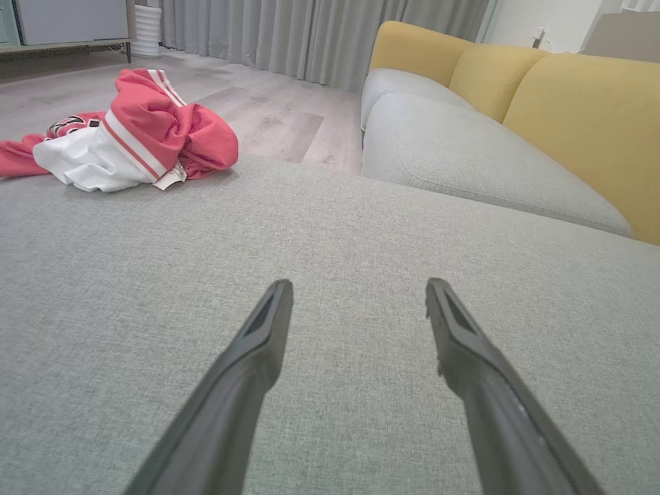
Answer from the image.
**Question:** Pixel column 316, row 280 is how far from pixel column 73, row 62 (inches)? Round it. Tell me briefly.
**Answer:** Measured in 3D, the distance from pixel column 73, row 62 to pixel column 316, row 280 is 114 inches.

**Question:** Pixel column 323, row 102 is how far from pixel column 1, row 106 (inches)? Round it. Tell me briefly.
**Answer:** Measured in 3D, the distance from pixel column 1, row 106 to pixel column 323, row 102 is 76 inches.

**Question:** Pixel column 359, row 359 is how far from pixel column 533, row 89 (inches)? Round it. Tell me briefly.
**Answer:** Measured in 3D, the distance from pixel column 533, row 89 to pixel column 359, row 359 is 62 inches.

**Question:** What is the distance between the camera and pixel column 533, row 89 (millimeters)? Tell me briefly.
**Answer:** Seen from the camera, pixel column 533, row 89 lies at a depth of 1333 millimeters.

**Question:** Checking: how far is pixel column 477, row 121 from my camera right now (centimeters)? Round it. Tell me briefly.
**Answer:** The camera is separated from pixel column 477, row 121 by 118 centimeters.

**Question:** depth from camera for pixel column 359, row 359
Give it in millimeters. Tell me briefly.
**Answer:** From the lens, pixel column 359, row 359 is about 202 millimeters away.

